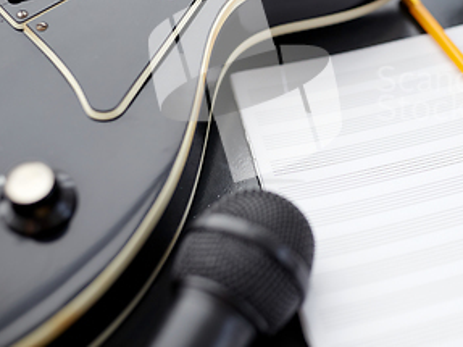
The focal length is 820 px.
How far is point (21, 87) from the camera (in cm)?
36.0
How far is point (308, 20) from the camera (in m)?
0.440
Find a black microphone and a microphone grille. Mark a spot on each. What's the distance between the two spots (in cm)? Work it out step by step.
Black microphone: pixel (239, 271), depth ~ 30.0 cm
Microphone grille: pixel (250, 254), depth ~ 30.3 cm
Offset across the image ~ 0.7 cm
Depth offset = 30.3 - 30.0 = 0.3 cm
Total distance = sqrt(offset across the image**2 + depth offset**2) = sqrt(0.7**2 + 0.3**2) = 0.8 cm
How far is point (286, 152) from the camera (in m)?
0.392
